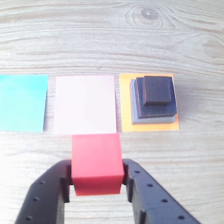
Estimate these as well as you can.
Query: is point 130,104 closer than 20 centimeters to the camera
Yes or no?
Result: No.
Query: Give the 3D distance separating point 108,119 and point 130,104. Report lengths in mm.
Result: 39 millimeters.
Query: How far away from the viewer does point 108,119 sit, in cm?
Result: 31.8 centimeters.
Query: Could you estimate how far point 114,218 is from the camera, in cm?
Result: 27.0 centimeters.
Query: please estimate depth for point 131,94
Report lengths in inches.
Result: 12.5 inches.
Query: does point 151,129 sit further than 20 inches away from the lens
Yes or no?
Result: No.
